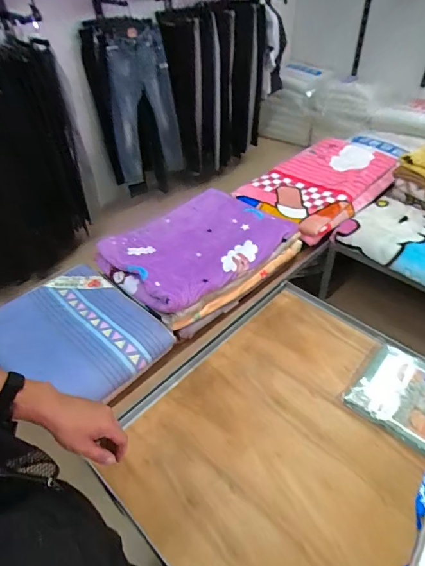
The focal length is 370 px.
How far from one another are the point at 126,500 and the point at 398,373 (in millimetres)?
848

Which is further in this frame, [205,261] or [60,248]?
[60,248]

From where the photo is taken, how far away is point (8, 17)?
143.2 cm

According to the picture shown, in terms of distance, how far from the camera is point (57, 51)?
4.981 feet

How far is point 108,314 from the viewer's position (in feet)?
3.967

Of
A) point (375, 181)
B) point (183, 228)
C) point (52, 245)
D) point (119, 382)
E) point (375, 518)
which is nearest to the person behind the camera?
point (375, 518)

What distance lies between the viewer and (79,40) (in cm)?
175.7

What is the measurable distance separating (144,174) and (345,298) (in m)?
1.557

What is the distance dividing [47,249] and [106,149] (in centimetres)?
77.1

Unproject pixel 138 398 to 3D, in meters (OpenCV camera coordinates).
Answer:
(-0.223, 0.347, 1.112)

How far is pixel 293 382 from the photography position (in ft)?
3.765

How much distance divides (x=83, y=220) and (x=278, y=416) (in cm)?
153.3

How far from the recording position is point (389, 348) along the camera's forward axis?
3.907 ft

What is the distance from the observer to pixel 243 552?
876 millimetres

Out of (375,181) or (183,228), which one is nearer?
(183,228)

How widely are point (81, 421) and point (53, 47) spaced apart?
156.8cm

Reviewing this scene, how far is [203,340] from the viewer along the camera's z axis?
125.2 centimetres

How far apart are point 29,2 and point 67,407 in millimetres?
1574

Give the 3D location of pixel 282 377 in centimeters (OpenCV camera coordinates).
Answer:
(21.9, 29.6, 116.3)

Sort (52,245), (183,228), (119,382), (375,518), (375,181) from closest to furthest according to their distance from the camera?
(375,518) < (119,382) < (183,228) < (375,181) < (52,245)

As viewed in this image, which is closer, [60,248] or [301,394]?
[301,394]

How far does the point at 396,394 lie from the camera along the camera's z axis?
3.520 ft

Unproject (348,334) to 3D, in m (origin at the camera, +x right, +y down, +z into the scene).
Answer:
(0.472, 0.179, 1.279)
